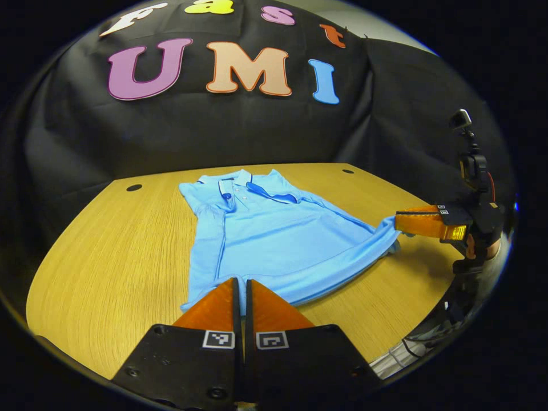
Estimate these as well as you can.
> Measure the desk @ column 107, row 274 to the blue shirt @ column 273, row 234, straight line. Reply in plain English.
It's about 27.6 cm.
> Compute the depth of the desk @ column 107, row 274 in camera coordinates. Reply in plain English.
Estimated at 16.0 cm.
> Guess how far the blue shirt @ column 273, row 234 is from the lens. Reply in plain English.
About 30.1 cm.
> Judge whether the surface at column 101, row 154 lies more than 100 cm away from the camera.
No
